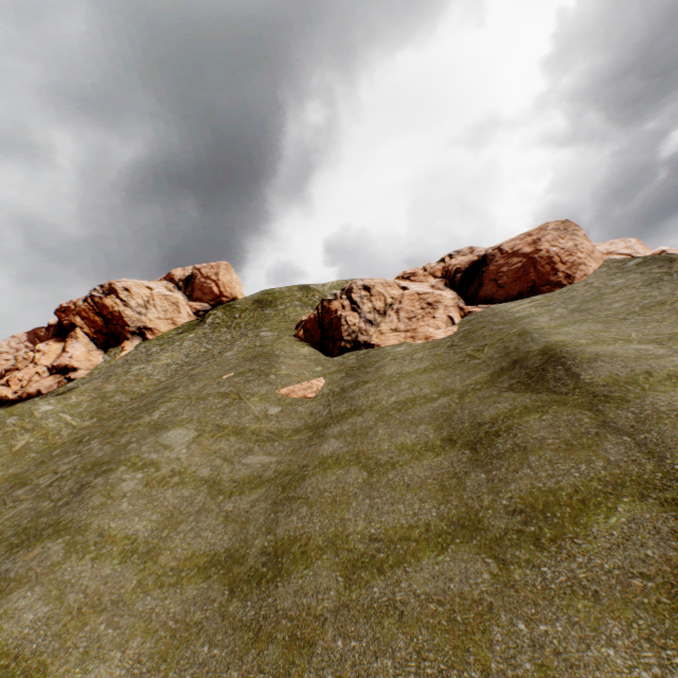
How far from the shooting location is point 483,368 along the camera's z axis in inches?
546

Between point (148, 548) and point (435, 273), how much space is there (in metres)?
45.3

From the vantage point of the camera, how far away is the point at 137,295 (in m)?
51.3

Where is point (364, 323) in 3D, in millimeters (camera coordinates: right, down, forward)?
(2059, -1218, 26891)

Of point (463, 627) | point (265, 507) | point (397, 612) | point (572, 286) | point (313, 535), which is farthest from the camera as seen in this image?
point (572, 286)

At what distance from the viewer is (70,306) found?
4897 cm

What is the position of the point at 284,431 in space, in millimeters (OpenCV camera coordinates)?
(-2512, 4268, 15609)

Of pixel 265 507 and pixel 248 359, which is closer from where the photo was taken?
pixel 265 507

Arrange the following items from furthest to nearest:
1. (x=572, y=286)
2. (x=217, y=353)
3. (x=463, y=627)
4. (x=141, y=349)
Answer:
(x=141, y=349), (x=217, y=353), (x=572, y=286), (x=463, y=627)

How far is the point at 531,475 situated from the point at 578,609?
2.69 metres

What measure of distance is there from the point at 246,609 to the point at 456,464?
19.4 feet

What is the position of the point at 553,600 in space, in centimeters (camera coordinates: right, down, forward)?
(322, 392, 509)

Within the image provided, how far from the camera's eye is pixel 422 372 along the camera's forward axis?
640 inches

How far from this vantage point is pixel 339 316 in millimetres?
28109

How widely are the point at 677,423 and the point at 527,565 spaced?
4.47 meters

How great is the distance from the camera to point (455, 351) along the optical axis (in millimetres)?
17219

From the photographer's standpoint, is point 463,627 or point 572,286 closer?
point 463,627

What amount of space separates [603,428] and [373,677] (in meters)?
6.73

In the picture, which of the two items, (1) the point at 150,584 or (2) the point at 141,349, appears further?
(2) the point at 141,349

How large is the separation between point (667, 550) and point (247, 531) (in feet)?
30.1

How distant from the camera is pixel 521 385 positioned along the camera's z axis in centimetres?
1083

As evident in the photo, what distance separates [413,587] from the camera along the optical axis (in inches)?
244

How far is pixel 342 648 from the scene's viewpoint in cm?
574
